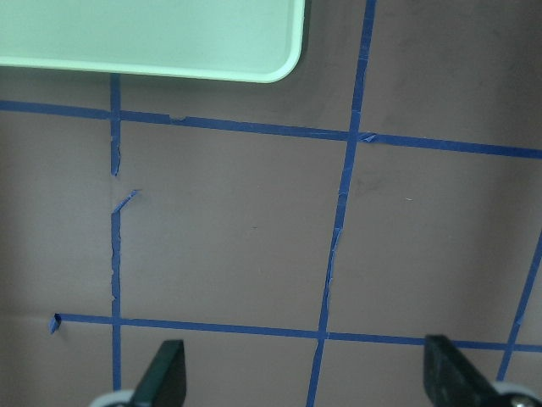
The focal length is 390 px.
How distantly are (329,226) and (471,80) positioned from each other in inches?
8.17

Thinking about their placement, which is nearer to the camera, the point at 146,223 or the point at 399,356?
the point at 146,223

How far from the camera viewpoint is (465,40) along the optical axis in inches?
15.16

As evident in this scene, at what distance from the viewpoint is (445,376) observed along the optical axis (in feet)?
0.415

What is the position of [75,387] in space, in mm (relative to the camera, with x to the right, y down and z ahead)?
(-243, 227, 485)

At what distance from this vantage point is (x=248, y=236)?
436 mm

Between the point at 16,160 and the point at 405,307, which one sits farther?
the point at 405,307

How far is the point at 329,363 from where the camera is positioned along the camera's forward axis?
0.486 meters

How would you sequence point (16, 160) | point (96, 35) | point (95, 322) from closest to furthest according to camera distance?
point (96, 35)
point (16, 160)
point (95, 322)

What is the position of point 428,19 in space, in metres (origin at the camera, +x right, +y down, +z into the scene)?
(0.151, -0.179, 0.379)

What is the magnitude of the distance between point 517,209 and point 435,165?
110 mm

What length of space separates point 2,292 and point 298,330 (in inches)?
13.54

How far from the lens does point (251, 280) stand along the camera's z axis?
1.479ft

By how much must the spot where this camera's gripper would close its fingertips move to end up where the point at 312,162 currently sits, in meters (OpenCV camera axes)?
(0.030, -0.103, 0.254)

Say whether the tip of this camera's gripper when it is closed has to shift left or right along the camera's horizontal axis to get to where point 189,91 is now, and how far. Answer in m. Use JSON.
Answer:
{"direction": "left", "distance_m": 0.095}

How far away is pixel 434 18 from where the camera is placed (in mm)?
379

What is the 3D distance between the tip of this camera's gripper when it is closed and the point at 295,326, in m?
0.322

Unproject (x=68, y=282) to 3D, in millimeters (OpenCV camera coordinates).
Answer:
(-231, 88, 445)

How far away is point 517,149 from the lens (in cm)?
41.8

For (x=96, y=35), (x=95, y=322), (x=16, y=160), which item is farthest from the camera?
(x=95, y=322)

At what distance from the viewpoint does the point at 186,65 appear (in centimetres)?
38.2

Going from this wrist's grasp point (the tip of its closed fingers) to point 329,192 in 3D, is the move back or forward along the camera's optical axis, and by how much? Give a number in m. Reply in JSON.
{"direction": "forward", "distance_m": 0.264}

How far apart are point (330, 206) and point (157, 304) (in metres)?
0.229

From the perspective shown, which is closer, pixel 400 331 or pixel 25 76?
pixel 25 76

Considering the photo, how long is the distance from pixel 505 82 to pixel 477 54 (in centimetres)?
4.2

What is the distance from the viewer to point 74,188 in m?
0.415

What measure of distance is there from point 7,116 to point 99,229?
143 millimetres
